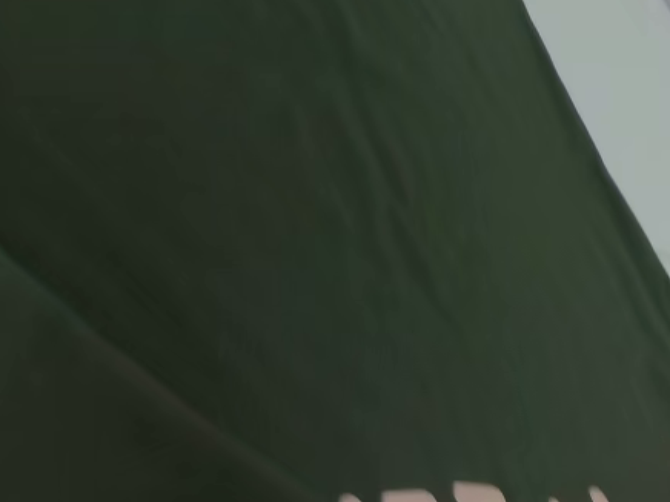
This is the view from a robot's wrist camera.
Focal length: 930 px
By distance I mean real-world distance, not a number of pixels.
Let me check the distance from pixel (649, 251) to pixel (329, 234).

Around 280 mm

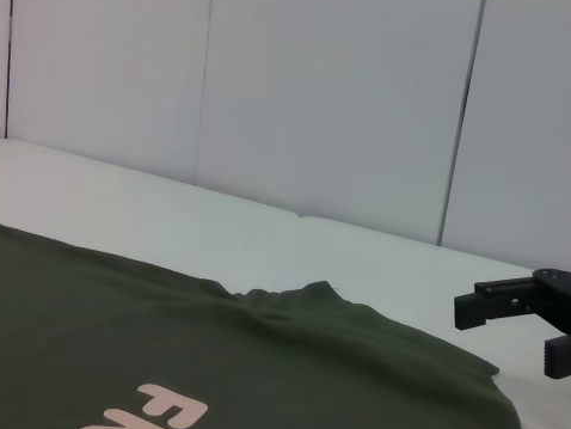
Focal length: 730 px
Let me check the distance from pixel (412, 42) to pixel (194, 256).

Around 371 mm

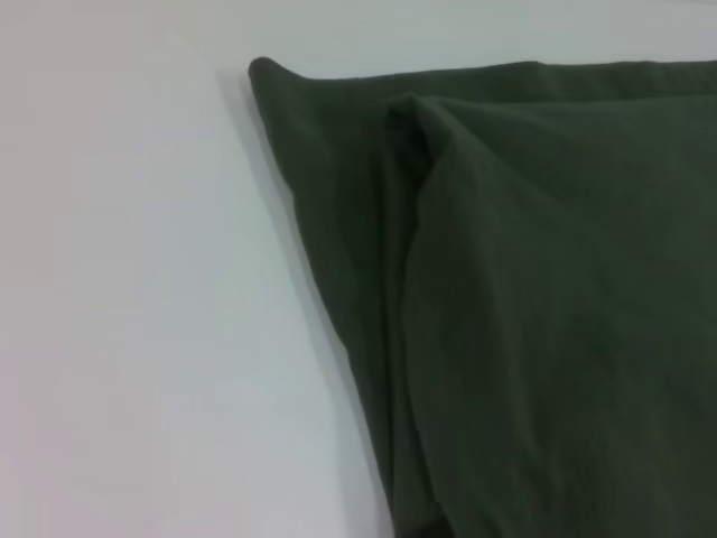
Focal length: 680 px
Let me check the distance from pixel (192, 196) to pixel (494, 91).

Around 152 mm

